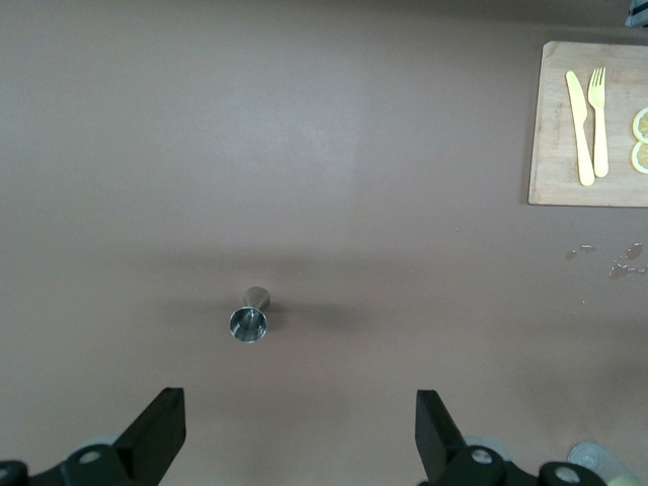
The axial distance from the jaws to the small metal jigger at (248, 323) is 0.347 m.
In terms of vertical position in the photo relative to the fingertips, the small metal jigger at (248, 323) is further up.
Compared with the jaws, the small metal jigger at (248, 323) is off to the left.
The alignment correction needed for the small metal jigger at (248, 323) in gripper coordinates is 0.094 m to the left and 0.069 m down.
